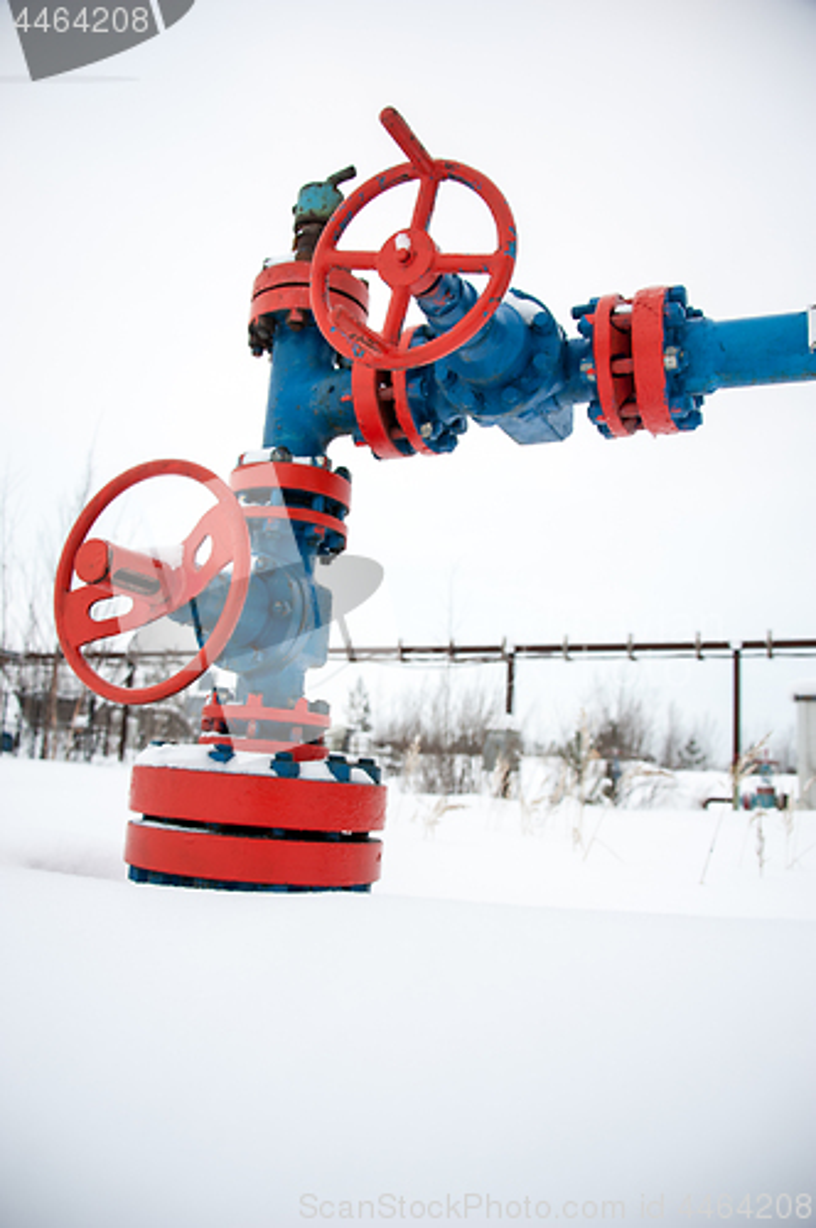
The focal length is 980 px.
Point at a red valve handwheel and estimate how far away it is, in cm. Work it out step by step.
Pixel: (409, 261)
Edges: (364, 364), (453, 163)
Span in pixels = √((453 − 364)² + (364 − 163)²) = 220 px
True span ≈ 35.6 cm
Depth = focal length × true span / span in pixels = 980 × 35.6 / 220 = 158.6 cm
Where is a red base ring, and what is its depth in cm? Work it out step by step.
Pixel: (261, 816)
Edges: (133, 819), (379, 843)
Span in pixels = √((379 − 133)² + (843 − 819)²) = 247 px
True span ≈ 43.2 cm
Depth = focal length × true span / span in pixels = 980 × 43.2 / 247 = 171.4 cm
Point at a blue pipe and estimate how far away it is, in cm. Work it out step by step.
Pixel: (306, 394)
Edges: (303, 327), (310, 455)
Span in pixels = √((310 − 303)² + (455 − 327)²) = 128 px
True span ≈ 27.0 cm
Depth = focal length × true span / span in pixels = 980 × 27.0 / 128 = 206.7 cm
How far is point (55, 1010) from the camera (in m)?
1.13
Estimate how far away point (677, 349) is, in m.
1.74
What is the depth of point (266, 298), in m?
2.09
